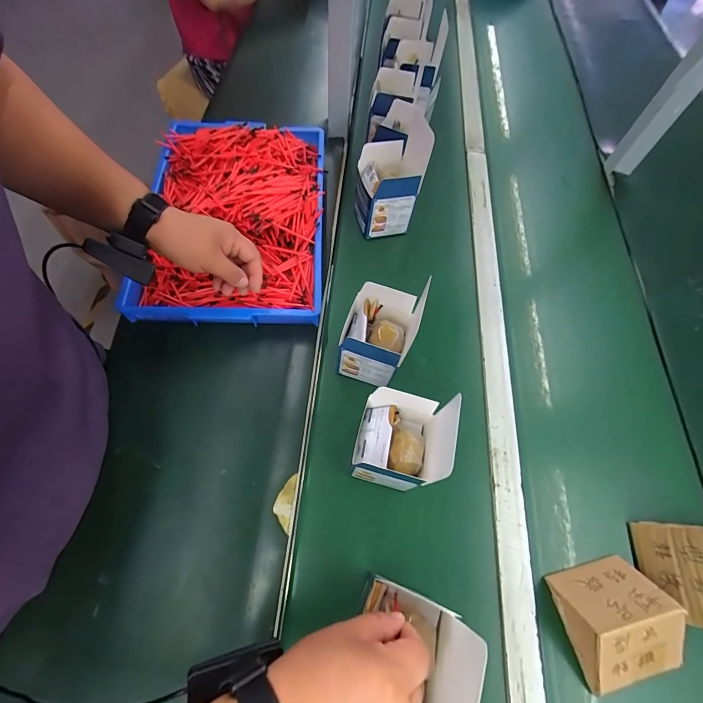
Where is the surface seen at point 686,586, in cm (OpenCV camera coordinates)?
(37.8, 26.5, 41.0)

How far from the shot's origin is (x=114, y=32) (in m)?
1.30

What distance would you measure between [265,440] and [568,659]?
1.442ft

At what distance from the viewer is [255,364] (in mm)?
549

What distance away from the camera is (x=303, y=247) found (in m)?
0.58

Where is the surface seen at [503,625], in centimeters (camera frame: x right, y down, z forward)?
(17.7, 31.9, 42.4)

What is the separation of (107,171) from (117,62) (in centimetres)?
144.0

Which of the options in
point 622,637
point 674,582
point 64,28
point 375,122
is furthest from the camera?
point 64,28

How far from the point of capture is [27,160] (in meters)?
0.37

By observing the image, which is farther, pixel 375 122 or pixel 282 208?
pixel 375 122

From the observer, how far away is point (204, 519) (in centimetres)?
45.3

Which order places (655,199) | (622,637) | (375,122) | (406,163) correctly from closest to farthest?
(622,637)
(406,163)
(375,122)
(655,199)

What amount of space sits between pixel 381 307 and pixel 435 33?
0.65 metres

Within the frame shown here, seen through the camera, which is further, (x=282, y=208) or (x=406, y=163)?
(x=406, y=163)

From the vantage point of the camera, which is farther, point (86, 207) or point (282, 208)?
point (282, 208)

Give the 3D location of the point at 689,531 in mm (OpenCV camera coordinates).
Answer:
(394, 210, 424)

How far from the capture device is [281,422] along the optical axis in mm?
507

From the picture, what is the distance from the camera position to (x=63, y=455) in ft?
1.08

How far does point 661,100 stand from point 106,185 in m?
0.88

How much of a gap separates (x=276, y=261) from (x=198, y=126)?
13.68 inches

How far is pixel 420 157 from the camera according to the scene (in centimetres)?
58.3

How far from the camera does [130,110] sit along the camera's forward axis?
138.4 cm

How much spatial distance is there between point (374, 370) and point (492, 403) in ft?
0.62
